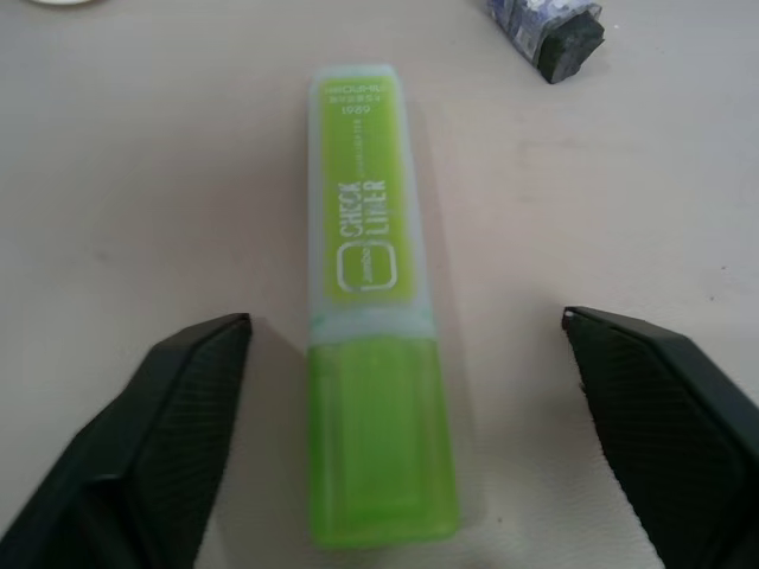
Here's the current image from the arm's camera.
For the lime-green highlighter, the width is twenty-three millimetres.
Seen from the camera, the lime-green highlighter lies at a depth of seventy-six millimetres.
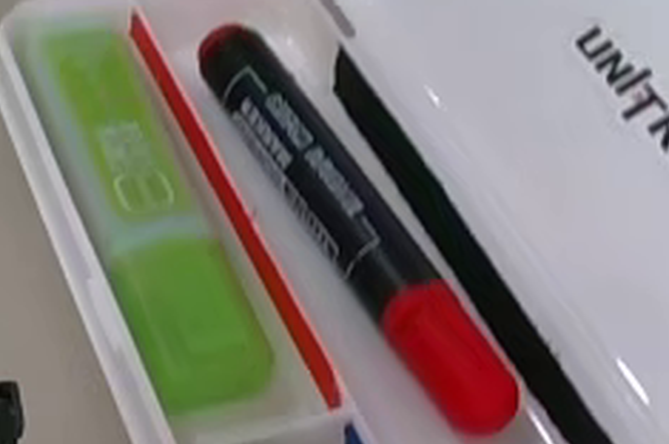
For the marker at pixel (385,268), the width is eighteen millimetres.
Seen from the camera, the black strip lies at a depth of two hundred sixty-three millimetres.
